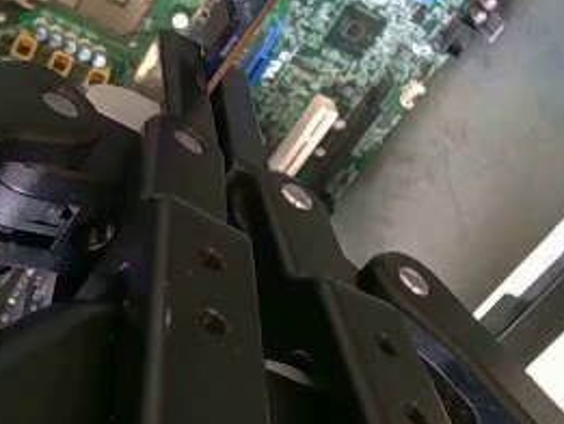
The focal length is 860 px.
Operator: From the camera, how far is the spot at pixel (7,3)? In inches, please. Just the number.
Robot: 14.3
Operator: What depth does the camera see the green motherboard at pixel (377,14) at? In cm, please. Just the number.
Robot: 39.1
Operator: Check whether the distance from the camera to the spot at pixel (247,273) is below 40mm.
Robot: No
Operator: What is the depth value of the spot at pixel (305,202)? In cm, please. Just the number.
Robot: 12.7
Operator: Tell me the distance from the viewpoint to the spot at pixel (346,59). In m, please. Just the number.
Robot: 0.404
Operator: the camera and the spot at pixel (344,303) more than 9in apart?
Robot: No
